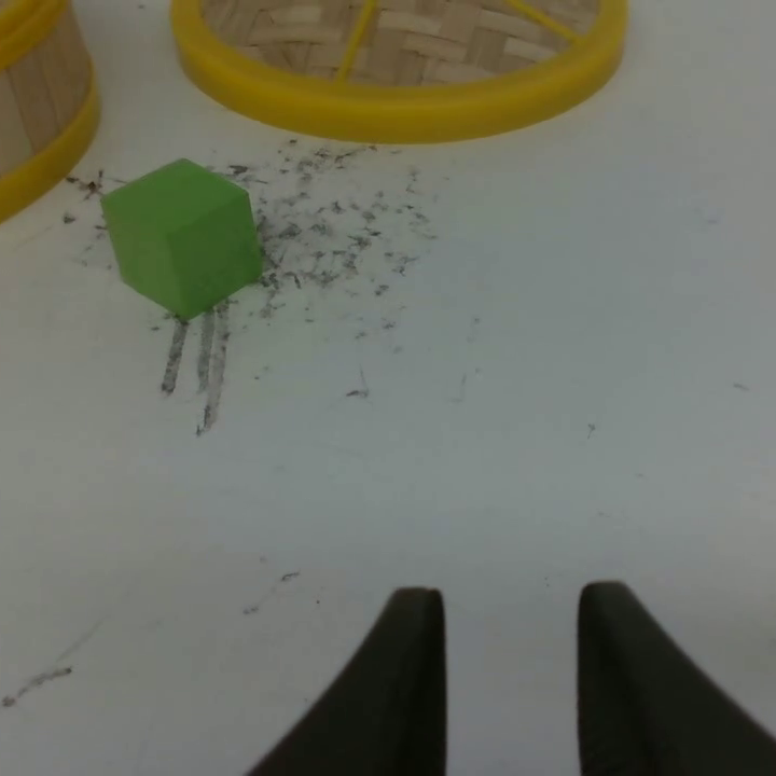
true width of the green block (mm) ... 50
